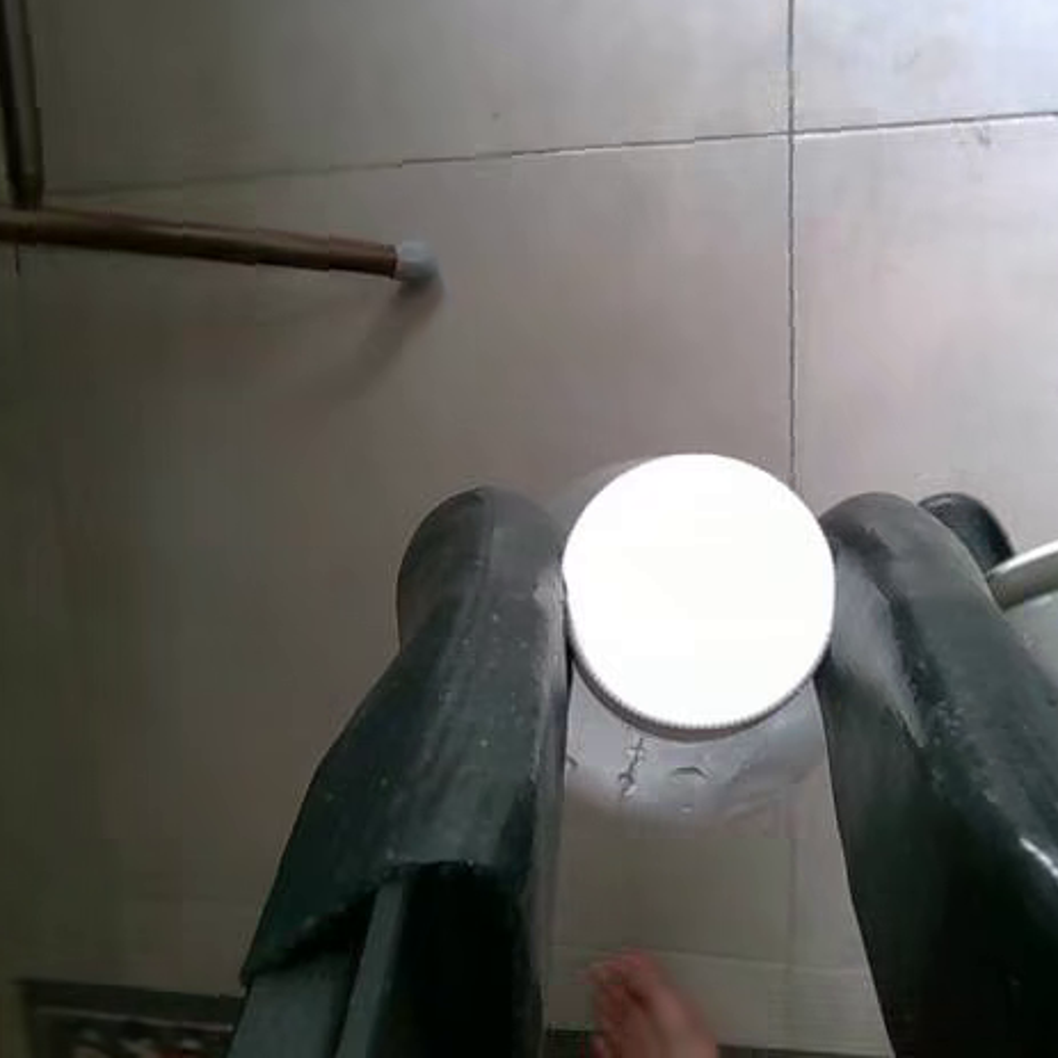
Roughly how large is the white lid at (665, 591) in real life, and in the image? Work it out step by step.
True size ≈ 2.6 cm
Endpoints: (567, 591), (832, 591)
Apparent size = 832 - 567 = 265 px
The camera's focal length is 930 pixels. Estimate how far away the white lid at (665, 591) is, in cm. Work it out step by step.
Depth = focal length * true size / apparent size = 930 * 2.6 / 265 = 9.1 cm
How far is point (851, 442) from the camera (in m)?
0.648
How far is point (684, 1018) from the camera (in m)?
0.608
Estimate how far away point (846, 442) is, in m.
0.648
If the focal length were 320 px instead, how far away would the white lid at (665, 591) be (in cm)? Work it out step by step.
Depth = focal length * true size / apparent size = 320 * 2.6 / 265 = 3.1 cm
